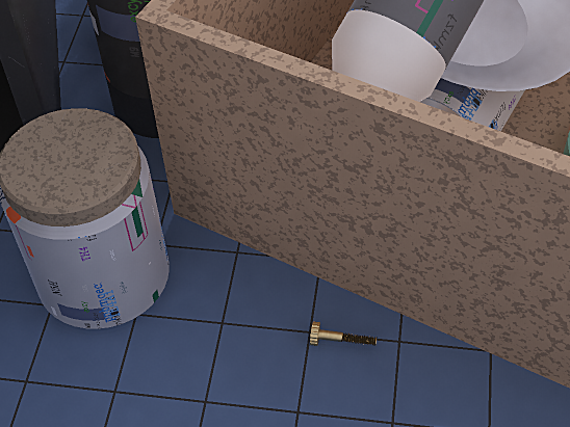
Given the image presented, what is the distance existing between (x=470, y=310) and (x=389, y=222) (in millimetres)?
73

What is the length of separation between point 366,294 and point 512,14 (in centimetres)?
21.4

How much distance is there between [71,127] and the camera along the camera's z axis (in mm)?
562

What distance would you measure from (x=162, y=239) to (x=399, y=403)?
17.3cm

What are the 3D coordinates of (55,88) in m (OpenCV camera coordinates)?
(-0.166, -0.090, 0.722)

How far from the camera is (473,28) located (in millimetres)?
650

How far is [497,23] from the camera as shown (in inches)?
25.86

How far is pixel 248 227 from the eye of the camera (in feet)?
2.077

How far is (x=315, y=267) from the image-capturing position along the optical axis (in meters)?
0.626

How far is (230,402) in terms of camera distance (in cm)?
58.0

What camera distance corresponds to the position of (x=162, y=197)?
67.9cm

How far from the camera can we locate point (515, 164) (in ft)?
1.539

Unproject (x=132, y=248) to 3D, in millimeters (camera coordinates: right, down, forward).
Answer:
(-87, 20, 567)

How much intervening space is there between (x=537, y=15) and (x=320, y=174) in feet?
0.705

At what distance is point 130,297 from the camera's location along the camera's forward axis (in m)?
0.595

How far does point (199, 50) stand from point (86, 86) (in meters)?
0.243

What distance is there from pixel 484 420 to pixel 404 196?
142mm

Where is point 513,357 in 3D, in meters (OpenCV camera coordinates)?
(0.134, 0.085, 0.586)
